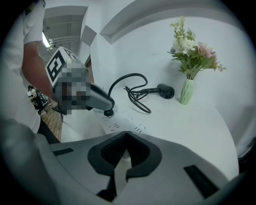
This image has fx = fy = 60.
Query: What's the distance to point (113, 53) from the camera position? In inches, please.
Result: roughly 26.5 inches
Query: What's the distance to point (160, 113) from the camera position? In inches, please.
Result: roughly 8.4 inches
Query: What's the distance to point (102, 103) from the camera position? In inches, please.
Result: roughly 5.1 inches
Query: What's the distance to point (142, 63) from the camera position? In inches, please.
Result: roughly 18.2 inches
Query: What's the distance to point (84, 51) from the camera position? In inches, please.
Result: roughly 52.0 inches
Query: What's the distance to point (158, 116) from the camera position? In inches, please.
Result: roughly 7.9 inches
